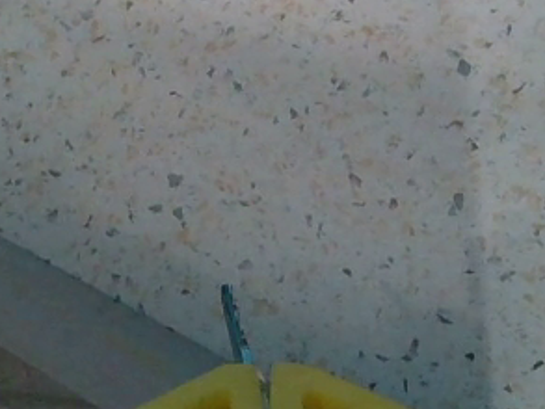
Query: Can you tell me which is farther away, pixel (432, 378) or pixel (39, 326)?
1: pixel (39, 326) 2: pixel (432, 378)
Result: 2
Query: Can you tell me which is farther away, pixel (508, 209) or pixel (39, 170)?
1: pixel (39, 170) 2: pixel (508, 209)
Result: 1
Query: Could you estimate how far pixel (361, 112) is from the camera?
1: 5 in 2: 3 in 3: 7 in
Result: 3
Query: distance from pixel (272, 335) to pixel (361, 112) in inches?
Result: 2 in.
Query: how about pixel (333, 136), is it farther than 11 in from the camera
1: Yes 2: No
Result: 2
